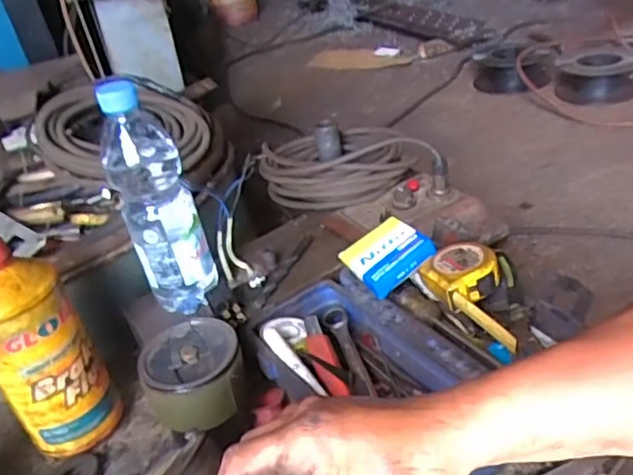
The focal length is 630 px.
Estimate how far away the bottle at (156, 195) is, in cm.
60.9
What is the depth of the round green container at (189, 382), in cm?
57.6
